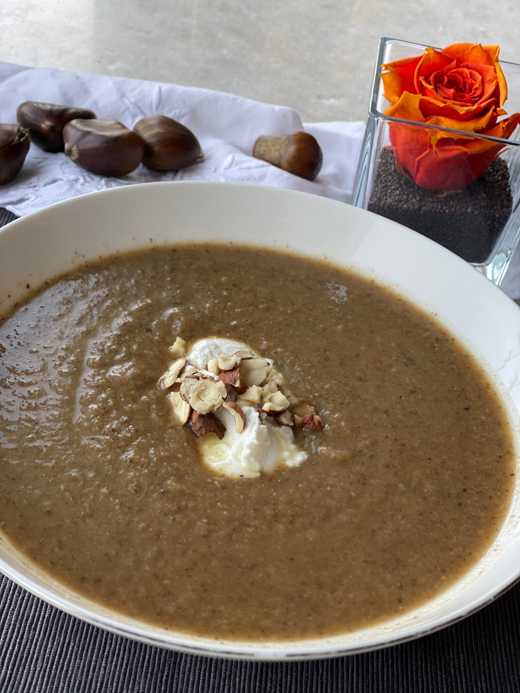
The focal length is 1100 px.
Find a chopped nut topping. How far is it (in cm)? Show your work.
Position in the image: (233, 392)
Edge pixels: (161, 380), (315, 409)
Apparent size = sqrt((315 - 161)**2 + (409 - 380)**2) = 157 px
Actual size ~ 5.3 cm
Distance = focal length * actual size / apparent size = 1100 * 5.3 / 157 = 37.1 cm
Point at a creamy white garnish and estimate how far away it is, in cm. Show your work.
Position in the image: (254, 434)
Edge pixels: (200, 339), (265, 471)
Apparent size = sqrt((265 - 200)**2 + (471 - 339)**2) = 147 px
Actual size ~ 4.8 cm
Distance = focal length * actual size / apparent size = 1100 * 4.8 / 147 = 35.9 cm
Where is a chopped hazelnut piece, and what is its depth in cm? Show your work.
Position in the image: (203, 394)
Edge pixels: (180, 389), (224, 398)
Apparent size = sqrt((224 - 180)**2 + (398 - 389)**2) = 45 px
Actual size ~ 1.5 cm
Distance = focal length * actual size / apparent size = 1100 * 1.5 / 45 = 36.7 cm
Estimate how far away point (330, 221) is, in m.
0.43
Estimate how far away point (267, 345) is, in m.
0.40
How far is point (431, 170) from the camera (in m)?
0.44
